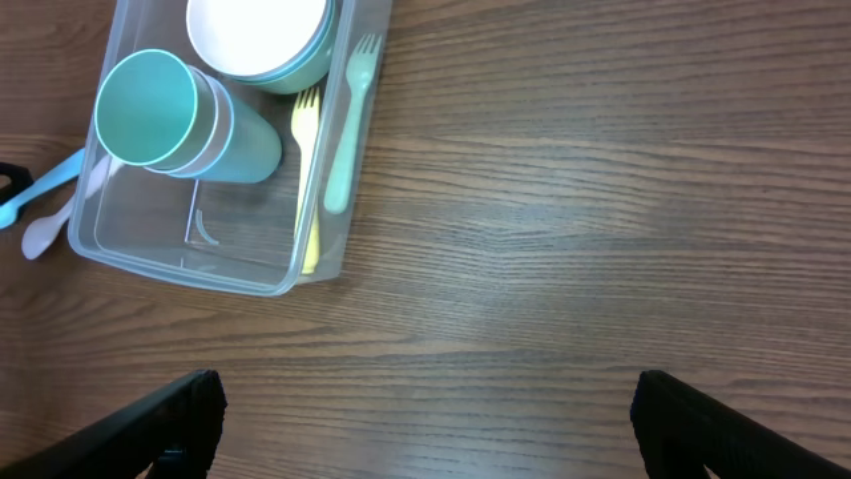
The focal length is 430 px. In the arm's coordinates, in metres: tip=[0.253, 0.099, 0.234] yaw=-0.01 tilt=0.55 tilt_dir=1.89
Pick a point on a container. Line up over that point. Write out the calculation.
Container: pixel (208, 234)
Going straight down, the gripper lands at: (485, 311)
Error right in the picture ~ -0.253 m
Error up in the picture ~ 0.062 m
Picture right, in the arm's axes = (cos(yaw), sin(yaw)) = (cos(-0.01), sin(-0.01)) = (1.000, -0.010)
Picture up, in the arm's axes = (-sin(yaw), cos(yaw)) = (0.010, 1.000)
Move = error right * picture right + error up * picture up = -0.253 * (1.000, -0.010) + 0.062 * (0.010, 1.000) = (-0.252, 0.065) m
New position = tip + move = (0.253, 0.099) + (-0.252, 0.065) = (0.001, 0.164) m
Distance to move = sqrt((-0.252)**2 + 0.065**2) = 0.260 m
Lined up to begin with (within 0.02 m)? 0.260 >= 0.02, so no
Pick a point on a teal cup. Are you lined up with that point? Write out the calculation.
Teal cup: pixel (154, 107)
Going straight down, the gripper lands at: (485, 311)
Error right in the picture ~ -0.227 m
Error up in the picture ~ 0.145 m
Picture right, in the arm's axes = (cos(yaw), sin(yaw)) = (cos(-0.01), sin(-0.01)) = (1.000, -0.010)
Picture up, in the arm's axes = (-sin(yaw), cos(yaw)) = (0.010, 1.000)
Move = error right * picture right + error up * picture up = -0.227 * (1.000, -0.010) + 0.145 * (0.010, 1.000) = (-0.226, 0.147) m
New position = tip + move = (0.253, 0.099) + (-0.226, 0.147) = (0.027, 0.246) m
Distance to move = sqrt((-0.226)**2 + 0.147**2) = 0.270 m
Lined up (within 0.02 m)? 0.270 >= 0.02, so no
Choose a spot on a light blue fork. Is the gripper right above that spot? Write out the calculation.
Light blue fork: pixel (362, 68)
Going straight down, the gripper lands at: (485, 311)
Error right in the picture ~ -0.085 m
Error up in the picture ~ 0.177 m
Picture right, in the arm's axes = (cos(yaw), sin(yaw)) = (cos(-0.01), sin(-0.01)) = (1.000, -0.010)
Picture up, in the arm's axes = (-sin(yaw), cos(yaw)) = (0.010, 1.000)
Move = error right * picture right + error up * picture up = -0.085 * (1.000, -0.010) + 0.177 * (0.010, 1.000) = (-0.083, 0.178) m
New position = tip + move = (0.253, 0.099) + (-0.083, 0.178) = (0.170, 0.277) m
Distance to move = sqrt((-0.083)**2 + 0.178**2) = 0.196 m
Lined up (within 0.02 m)? 0.196 >= 0.02, so no
